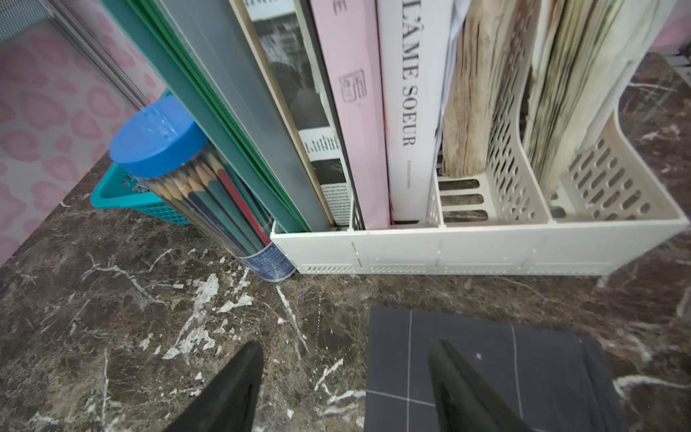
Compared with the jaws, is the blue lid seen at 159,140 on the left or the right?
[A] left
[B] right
[A]
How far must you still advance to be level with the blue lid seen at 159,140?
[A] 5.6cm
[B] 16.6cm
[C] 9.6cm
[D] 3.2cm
[C]
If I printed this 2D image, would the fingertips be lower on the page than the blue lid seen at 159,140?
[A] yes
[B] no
[A]
